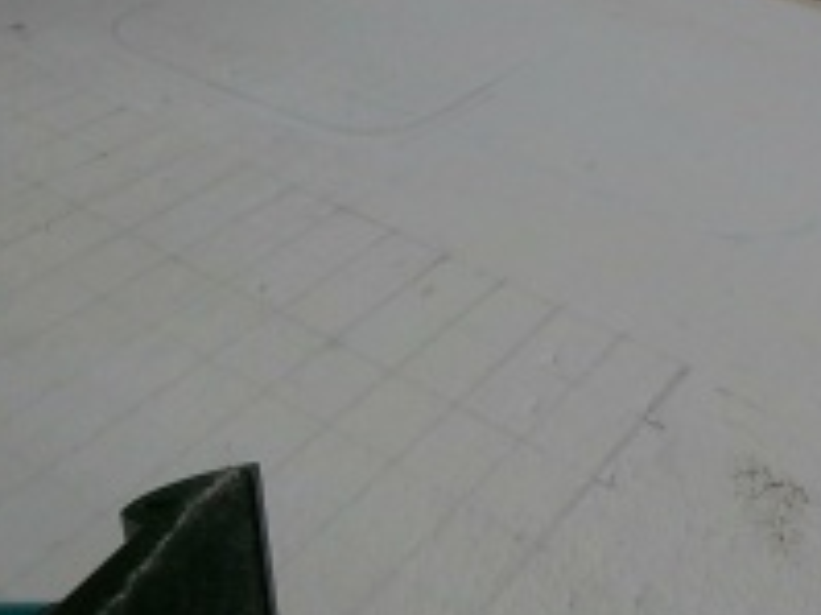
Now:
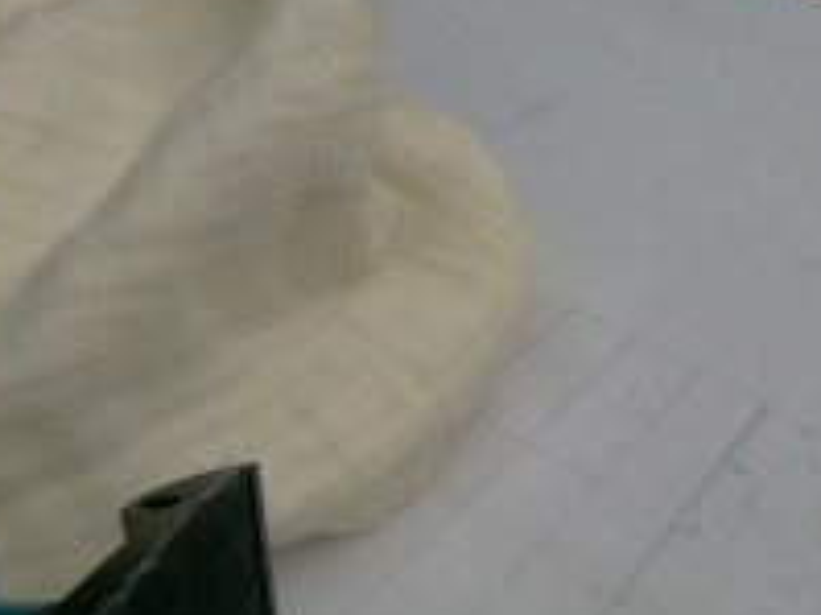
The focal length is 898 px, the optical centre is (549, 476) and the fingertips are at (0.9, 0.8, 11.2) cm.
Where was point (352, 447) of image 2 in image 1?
[287, 413]
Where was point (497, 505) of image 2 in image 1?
[425, 462]
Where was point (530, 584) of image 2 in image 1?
[455, 532]
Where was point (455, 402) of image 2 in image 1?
[387, 370]
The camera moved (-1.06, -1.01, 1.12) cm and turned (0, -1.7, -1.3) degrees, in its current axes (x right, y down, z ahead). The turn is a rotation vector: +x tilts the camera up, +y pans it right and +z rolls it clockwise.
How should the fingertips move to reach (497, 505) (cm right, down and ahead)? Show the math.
Match in image 1: (425, 462)
Lens distortion: small
With the camera's turn undone = (425, 462) rotated by (0, 1.7, 1.3) degrees = (452, 460)
Shift in x = 452 - 497 = -45 px
Pixels from centre = 452 - 549 = -97 px
Depth = (focal length * move right - pixels from centre * move ahead) / shift = (898 * (-1.06) - (-97) * 1.12) / (-45) = (-951.88 - (-108.64)) / (-45) = -843.24 / (-45) = 18.7 cm
Right of the camera = (x - centre x) * depth / focal length = (497 - 549) * 18.7 / 898 = -1.1 cm
Down from the camera = (y - centre y) * depth / focal length = (505 - 476) * 18.7 / 898 = 0.6 cm
Offset = (right, down, depth) - fingertips = (-1.1, 0.6, 18.7) - (0.9, 0.8, 11.2) = (-2.0, -0.2, 7.5) cm
Between the fingers? no
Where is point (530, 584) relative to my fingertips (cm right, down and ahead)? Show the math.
Match in image 1: (455, 532)
Lens distortion: small
With the camera's turn undone = (455, 532) rotated by (0, 1.7, 1.3) degrees = (481, 530)
Shift in y = 530 - 584 = -54 px
Pixels from centre = 530 - 476 = 54 px
Depth = (focal length * move down - pixels from centre * move ahead) / shift = (898 * (-1.01) - 54 * 1.12) / (-54) = (-906.98 - 60.48) / (-54) = -967.46 / (-54) = 17.9 cm
Right of the camera = (x - centre x) * depth / focal length = (530 - 549) * 17.9 / 898 = -0.4 cm
Down from the camera = (y - centre y) * depth / focal length = (584 - 476) * 17.9 / 898 = 2.2 cm
Offset = (right, down, depth) - fingertips = (-0.4, 2.2, 17.9) - (0.9, 0.8, 11.2) = (-1.3, 1.4, 6.7) cm
Between the fingers? no
